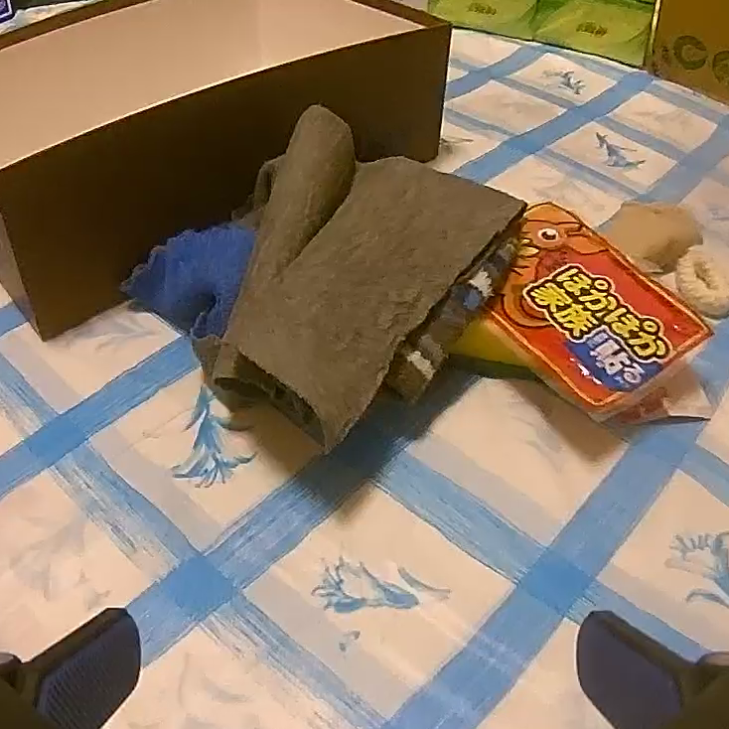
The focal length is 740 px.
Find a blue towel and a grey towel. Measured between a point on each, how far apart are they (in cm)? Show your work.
Blue towel: pixel (191, 280), depth ~ 38.9 cm
Grey towel: pixel (357, 248), depth ~ 35.9 cm
Offset in the image plane ~ 9.0 cm
Depth offset = 38.9 - 35.9 = 3.0 cm
Straight-line distance = sqrt(offset in the image plane**2 + depth offset**2) = sqrt(9.0**2 + 3.0**2) = 9.5 cm
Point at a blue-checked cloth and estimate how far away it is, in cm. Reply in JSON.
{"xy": [357, 625], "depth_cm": 30.8}
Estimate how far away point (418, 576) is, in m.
0.324
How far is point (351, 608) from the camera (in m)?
0.313
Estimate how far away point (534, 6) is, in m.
0.724
